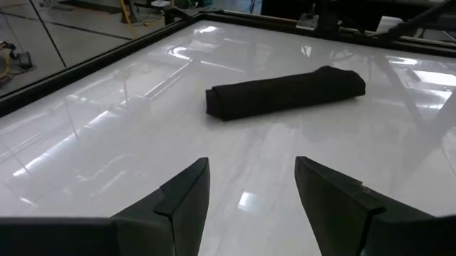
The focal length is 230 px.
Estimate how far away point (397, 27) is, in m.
0.566
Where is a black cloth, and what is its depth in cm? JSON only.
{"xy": [247, 99], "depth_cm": 33.2}
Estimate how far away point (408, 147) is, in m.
0.316
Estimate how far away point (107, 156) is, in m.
0.271
